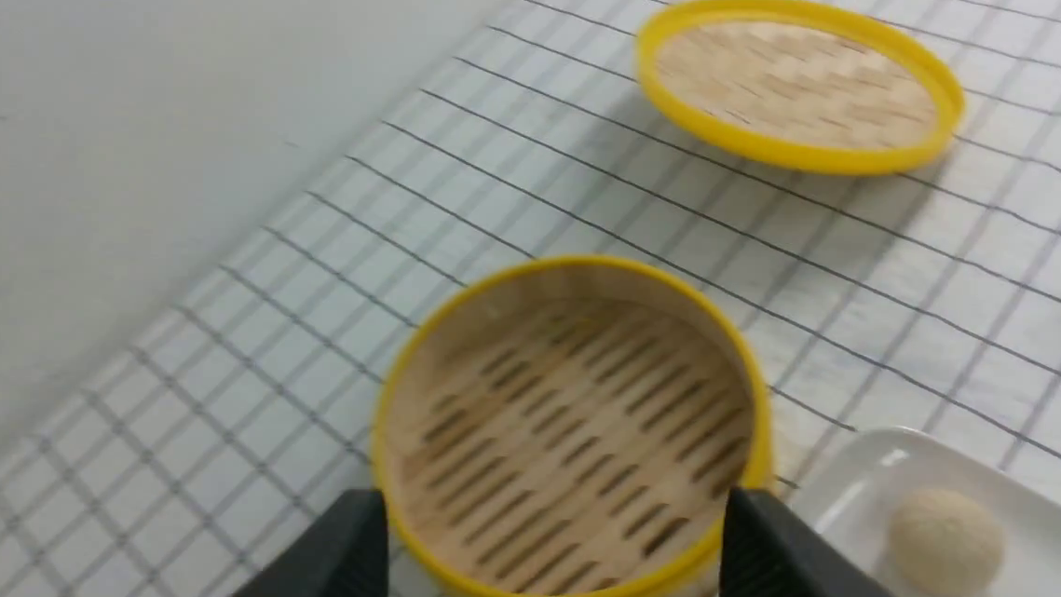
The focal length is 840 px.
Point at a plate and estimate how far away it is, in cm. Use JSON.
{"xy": [782, 76], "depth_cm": 63.7}
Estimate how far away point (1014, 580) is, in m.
0.42
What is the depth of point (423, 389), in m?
0.54
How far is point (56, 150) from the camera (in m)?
0.57
